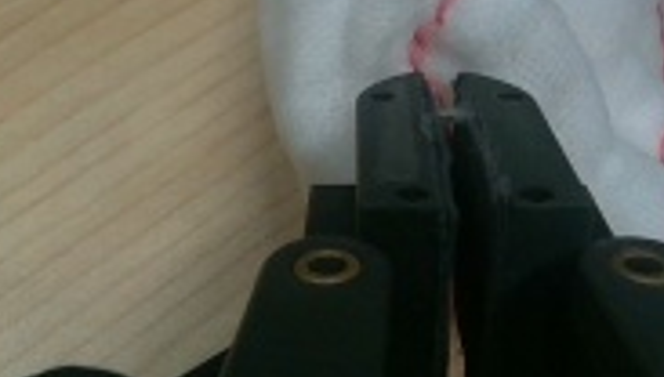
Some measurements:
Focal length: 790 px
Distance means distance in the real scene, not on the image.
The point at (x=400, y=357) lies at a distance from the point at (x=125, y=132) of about 8.8 centimetres.
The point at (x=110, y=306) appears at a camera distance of 13.6 centimetres.
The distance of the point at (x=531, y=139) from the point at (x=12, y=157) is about 10.3 centimetres.
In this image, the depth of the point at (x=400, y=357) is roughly 8.0 centimetres.
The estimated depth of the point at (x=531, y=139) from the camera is 8.5 centimetres.
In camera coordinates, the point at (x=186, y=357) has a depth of 13.2 centimetres.
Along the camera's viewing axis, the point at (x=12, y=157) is 14.8 centimetres out.
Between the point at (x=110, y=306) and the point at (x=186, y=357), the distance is 1.6 centimetres.
